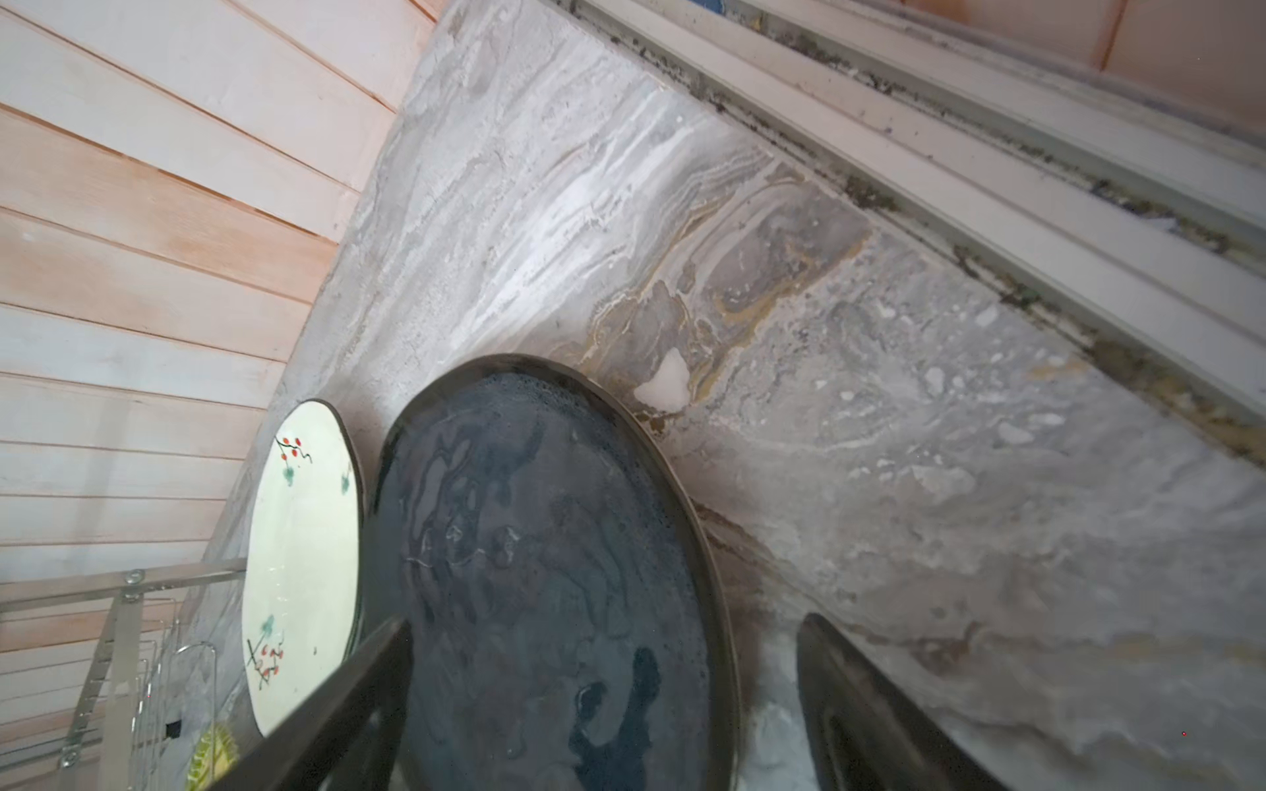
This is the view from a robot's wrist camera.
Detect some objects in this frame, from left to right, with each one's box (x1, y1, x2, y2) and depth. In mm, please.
white floral plate: [242, 401, 362, 736]; 300 mm
dark oval tray: [361, 355, 739, 791]; 151 mm

